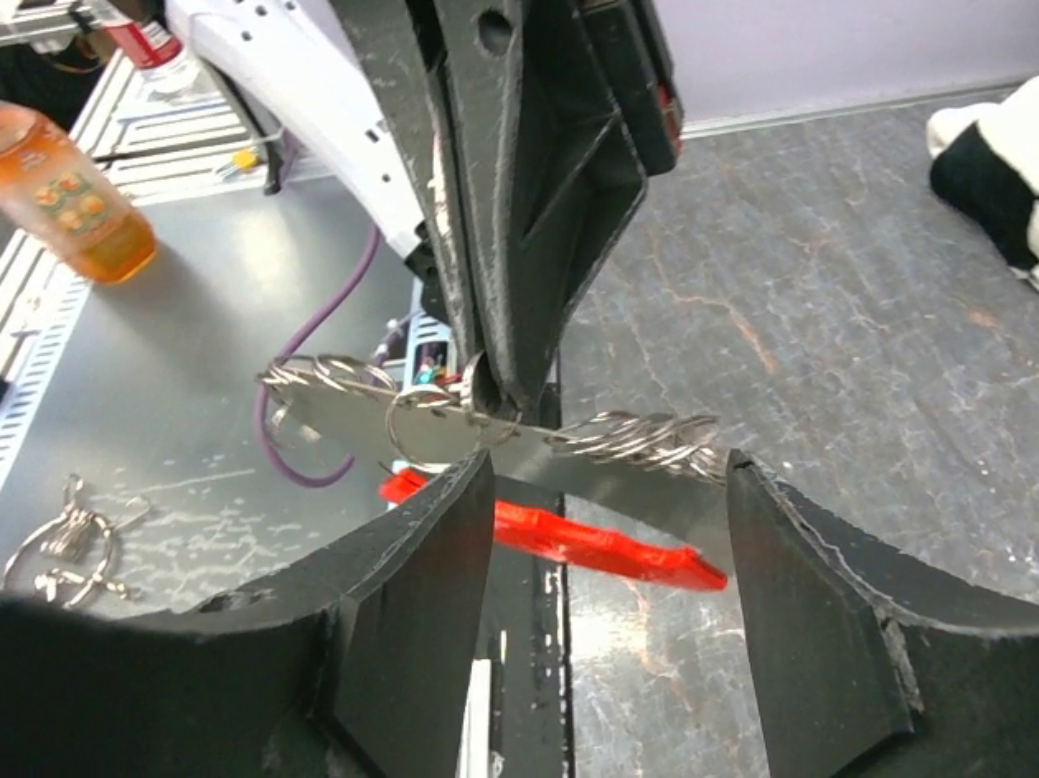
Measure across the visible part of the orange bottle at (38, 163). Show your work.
Actual size ~ 8.1 cm
Edge pixels: (0, 207), (64, 134)
Size in pixels = sqrt((64 - 0)**2 + (207 - 134)**2) = 97 px
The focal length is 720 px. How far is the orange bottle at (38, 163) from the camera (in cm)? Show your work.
Depth = focal length * actual size / size in pixels = 720 * 8.1 / 97 = 60.1 cm
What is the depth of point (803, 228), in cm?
62.7
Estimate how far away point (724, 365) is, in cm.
55.8
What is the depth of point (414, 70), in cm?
15.5
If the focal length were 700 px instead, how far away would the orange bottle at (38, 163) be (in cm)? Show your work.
Depth = focal length * actual size / size in pixels = 700 * 8.1 / 97 = 58.5 cm
